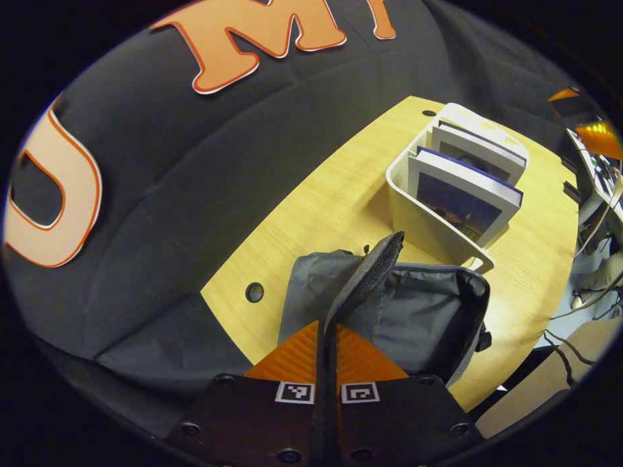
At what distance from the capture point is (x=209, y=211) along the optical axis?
417mm

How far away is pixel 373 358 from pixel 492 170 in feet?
1.191

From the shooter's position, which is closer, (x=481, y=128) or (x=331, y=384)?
(x=331, y=384)

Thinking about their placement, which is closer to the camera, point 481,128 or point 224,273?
point 481,128

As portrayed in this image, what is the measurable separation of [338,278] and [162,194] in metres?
0.375

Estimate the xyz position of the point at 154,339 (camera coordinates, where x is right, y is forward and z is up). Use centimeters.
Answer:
(-48.1, 43.0, -35.3)

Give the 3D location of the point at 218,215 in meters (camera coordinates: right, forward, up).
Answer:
(-0.208, 0.444, 0.048)

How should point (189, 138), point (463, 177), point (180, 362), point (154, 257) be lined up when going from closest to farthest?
point (463, 177), point (189, 138), point (154, 257), point (180, 362)

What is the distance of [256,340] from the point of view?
0.445 m

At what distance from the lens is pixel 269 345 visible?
0.429 m

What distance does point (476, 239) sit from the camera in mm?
276

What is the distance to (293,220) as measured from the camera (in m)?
0.567

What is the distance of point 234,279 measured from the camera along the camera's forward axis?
1.781 feet

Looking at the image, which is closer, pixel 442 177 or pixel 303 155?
pixel 442 177

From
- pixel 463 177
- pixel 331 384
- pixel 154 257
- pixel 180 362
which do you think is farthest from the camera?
pixel 180 362

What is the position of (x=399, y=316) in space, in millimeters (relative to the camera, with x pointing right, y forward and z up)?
(167, 352, -179)

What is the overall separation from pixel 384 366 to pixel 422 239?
35.9cm

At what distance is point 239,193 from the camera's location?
44.9cm

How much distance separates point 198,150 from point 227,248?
1.054 ft

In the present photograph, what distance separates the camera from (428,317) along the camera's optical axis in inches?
13.00

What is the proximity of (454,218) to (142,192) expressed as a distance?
0.509 metres

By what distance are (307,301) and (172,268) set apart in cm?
32.6

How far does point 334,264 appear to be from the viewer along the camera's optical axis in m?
0.423
